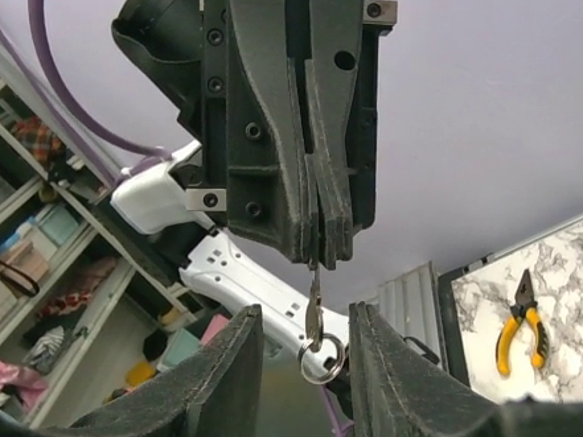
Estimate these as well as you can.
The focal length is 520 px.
* **depth to pixel <127, 194> (inches):** 20
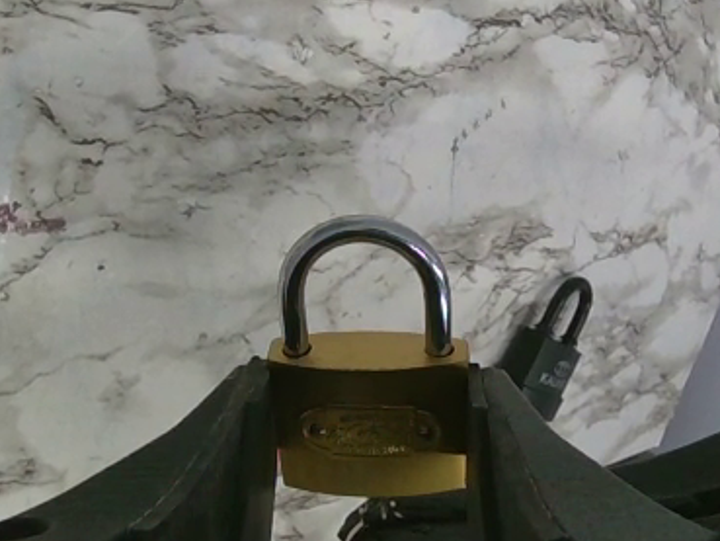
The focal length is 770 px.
* **depth to pixel <295, 174> (inches):** 12
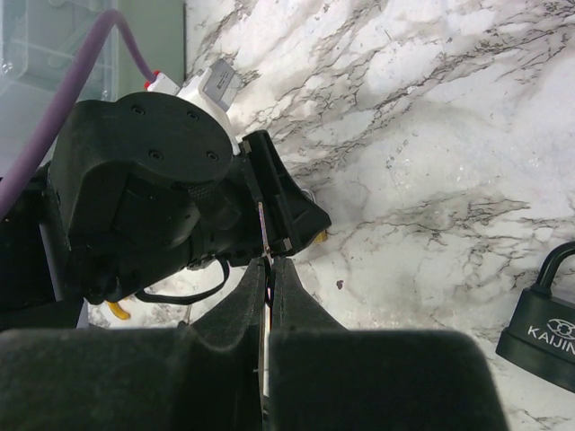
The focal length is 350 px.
* **depth to pixel <374, 317> (inches):** 13
